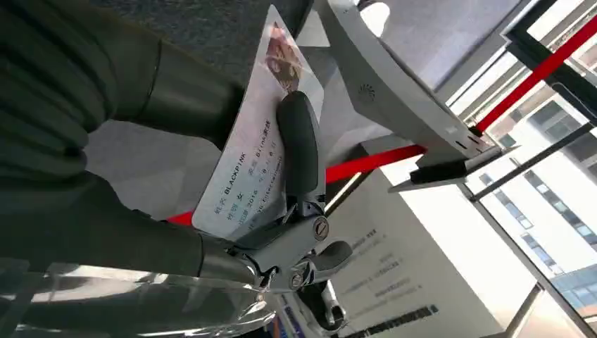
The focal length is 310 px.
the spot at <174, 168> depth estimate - 198 cm.
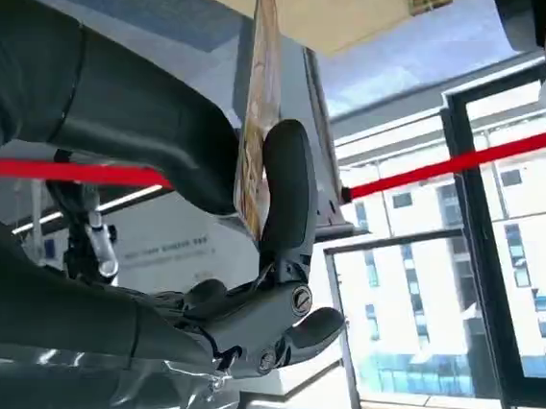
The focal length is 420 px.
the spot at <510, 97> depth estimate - 332 cm.
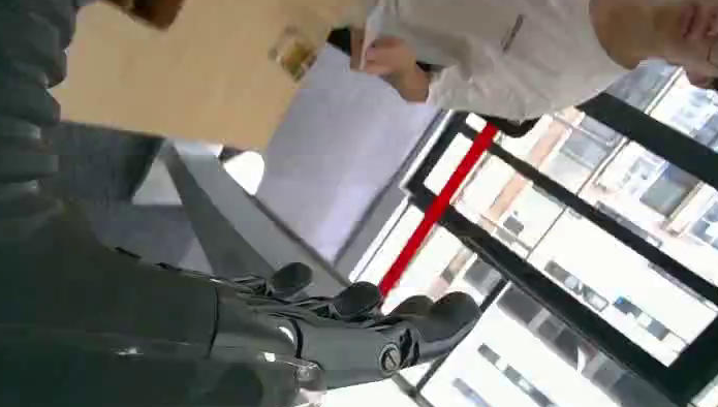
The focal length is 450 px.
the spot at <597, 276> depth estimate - 340 cm.
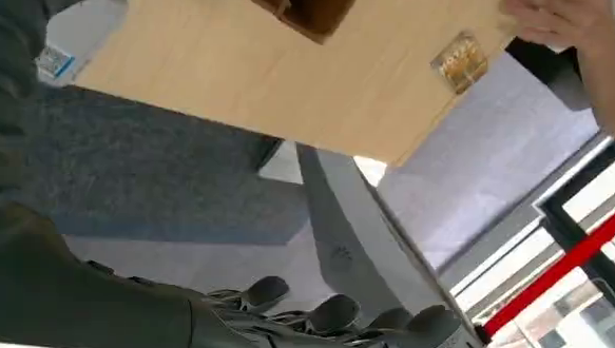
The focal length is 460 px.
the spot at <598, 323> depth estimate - 320 cm.
